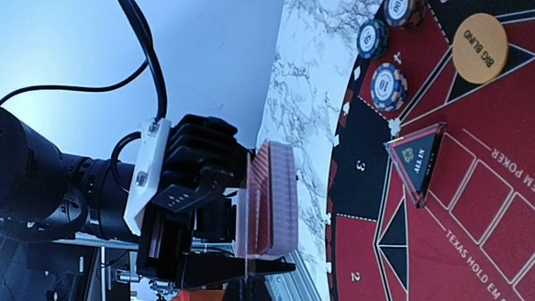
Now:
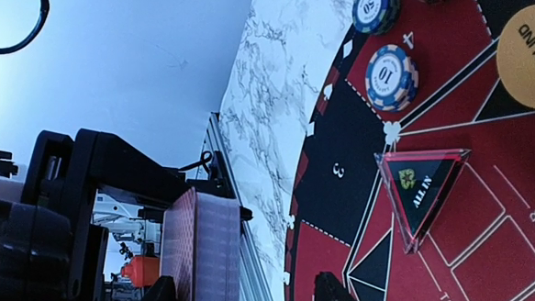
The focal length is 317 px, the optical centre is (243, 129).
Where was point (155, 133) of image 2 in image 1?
hidden
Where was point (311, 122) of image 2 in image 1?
[336, 135]
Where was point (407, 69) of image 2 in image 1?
[398, 77]
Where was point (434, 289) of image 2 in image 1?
[441, 231]
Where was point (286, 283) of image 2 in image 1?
[329, 271]
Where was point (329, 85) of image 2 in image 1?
[347, 103]
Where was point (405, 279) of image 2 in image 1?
[419, 231]
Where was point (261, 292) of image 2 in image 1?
[306, 291]
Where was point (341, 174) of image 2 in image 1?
[363, 168]
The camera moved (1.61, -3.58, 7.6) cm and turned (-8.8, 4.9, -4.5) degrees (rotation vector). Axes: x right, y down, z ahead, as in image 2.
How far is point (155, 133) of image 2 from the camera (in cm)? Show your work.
In image 1: hidden, so can't triangulate
Estimated depth ~ 70.9 cm
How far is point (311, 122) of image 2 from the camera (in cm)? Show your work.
In image 1: (336, 135)
Lens distortion: small
Without the rotation = (336, 135) rotated by (8.8, -4.9, 4.5) degrees = (309, 93)
Parallax in y = 93 - 122 = -29 px
Pixels from centre = 93 - 129 = -36 px
Depth = (focal length * move down - pixels from centre * move ahead) / parallax = (317 * (-3.58) - (-36) * 7.6) / (-29) = (-1134.86 - (-273.6)) / (-29) = -861.26 / (-29) = 29.7 cm
